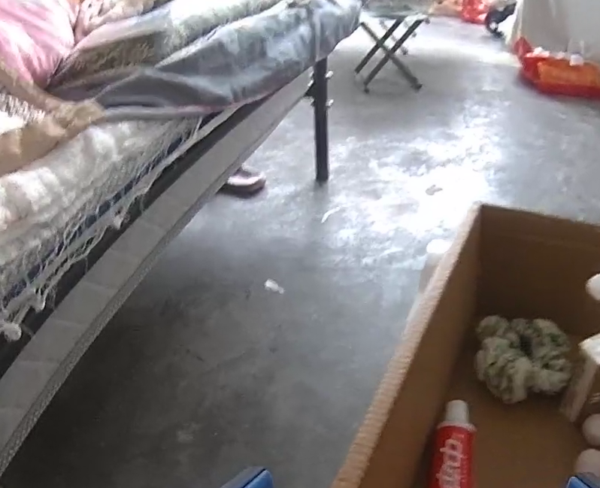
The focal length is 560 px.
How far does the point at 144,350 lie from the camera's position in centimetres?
102.8

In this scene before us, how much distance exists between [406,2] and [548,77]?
27.30 inches

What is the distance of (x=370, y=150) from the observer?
1624 mm

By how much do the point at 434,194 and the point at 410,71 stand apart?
861mm

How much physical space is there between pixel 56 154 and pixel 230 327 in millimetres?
592

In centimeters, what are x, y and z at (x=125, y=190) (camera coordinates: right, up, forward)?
(-19.2, 6.3, 60.1)

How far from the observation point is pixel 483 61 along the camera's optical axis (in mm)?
2346

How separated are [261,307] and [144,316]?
24.1 centimetres

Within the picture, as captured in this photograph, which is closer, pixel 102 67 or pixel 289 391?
pixel 102 67

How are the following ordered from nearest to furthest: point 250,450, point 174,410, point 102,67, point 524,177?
point 102,67, point 250,450, point 174,410, point 524,177

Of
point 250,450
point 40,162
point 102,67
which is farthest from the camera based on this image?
point 250,450

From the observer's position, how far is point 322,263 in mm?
1192

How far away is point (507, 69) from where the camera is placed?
224.7cm

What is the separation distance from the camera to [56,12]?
0.805m

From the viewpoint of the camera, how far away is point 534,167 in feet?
4.944

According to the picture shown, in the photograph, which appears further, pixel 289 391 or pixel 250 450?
pixel 289 391

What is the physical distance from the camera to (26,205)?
18.76 inches

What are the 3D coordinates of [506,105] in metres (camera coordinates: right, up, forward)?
(0.712, 0.518, 1.899)

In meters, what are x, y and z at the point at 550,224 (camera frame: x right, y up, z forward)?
(0.182, 0.018, 0.388)

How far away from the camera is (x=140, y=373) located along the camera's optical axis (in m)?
0.978

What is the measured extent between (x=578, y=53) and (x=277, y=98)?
154.8 centimetres

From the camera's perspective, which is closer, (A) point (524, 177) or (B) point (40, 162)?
(B) point (40, 162)

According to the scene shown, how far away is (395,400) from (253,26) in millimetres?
766
